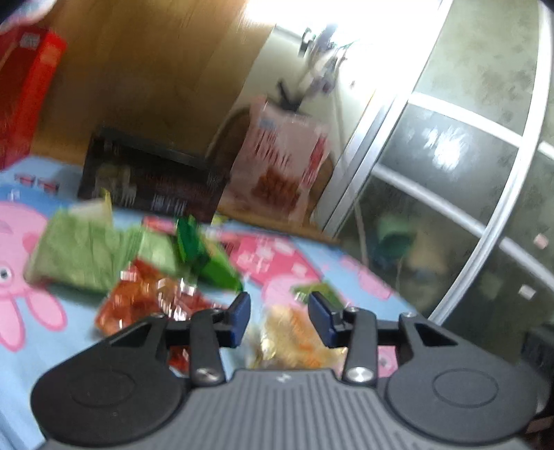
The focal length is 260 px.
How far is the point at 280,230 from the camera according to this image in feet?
1.642

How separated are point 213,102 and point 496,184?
2.218ft

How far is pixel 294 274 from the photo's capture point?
35.6 cm

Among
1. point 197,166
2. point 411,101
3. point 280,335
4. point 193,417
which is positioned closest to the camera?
point 193,417

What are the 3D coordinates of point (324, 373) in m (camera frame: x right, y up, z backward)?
(0.011, -0.036, -0.061)

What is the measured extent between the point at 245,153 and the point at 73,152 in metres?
0.336

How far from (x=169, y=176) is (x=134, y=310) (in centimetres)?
20.2

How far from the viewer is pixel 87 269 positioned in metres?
0.140

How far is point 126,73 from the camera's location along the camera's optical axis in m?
0.306

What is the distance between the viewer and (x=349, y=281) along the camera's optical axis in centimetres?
44.3

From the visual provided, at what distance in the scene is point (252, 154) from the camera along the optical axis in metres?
0.487

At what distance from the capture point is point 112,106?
32.7 centimetres

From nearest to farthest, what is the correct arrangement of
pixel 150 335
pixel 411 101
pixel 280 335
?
pixel 150 335 → pixel 280 335 → pixel 411 101

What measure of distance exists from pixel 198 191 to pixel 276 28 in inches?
16.07

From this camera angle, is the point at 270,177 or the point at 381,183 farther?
the point at 381,183

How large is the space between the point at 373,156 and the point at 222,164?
46.0cm

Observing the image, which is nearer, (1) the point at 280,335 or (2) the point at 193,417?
(2) the point at 193,417

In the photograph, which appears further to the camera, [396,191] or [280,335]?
[396,191]

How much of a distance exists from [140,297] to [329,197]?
69.3 centimetres

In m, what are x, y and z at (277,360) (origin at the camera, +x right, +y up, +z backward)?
(-0.004, -0.082, -0.159)

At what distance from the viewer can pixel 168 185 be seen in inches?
11.91

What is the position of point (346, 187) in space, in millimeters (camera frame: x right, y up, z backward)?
(193, 156, -771)

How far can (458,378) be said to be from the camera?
49 mm
